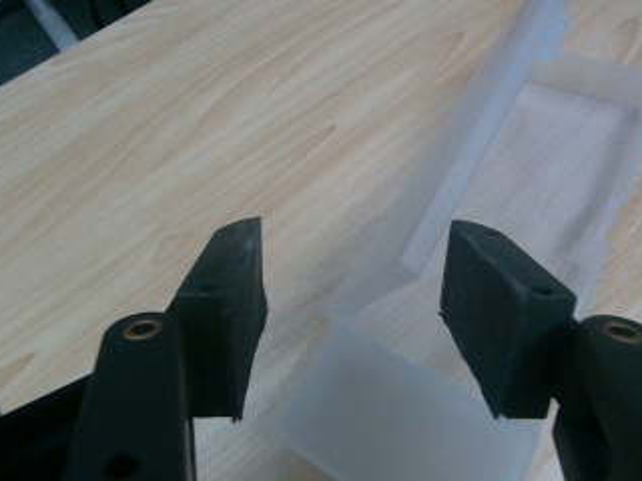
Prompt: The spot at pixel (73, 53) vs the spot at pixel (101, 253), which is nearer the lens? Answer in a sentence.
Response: Depth-wise, of the spot at pixel (73, 53) and the spot at pixel (101, 253), the nearer is the spot at pixel (101, 253).

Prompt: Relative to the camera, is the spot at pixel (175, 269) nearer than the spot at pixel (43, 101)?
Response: Yes.

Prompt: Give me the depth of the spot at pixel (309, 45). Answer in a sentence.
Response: The z-distance from the camera to the spot at pixel (309, 45) is 26.1 centimetres.

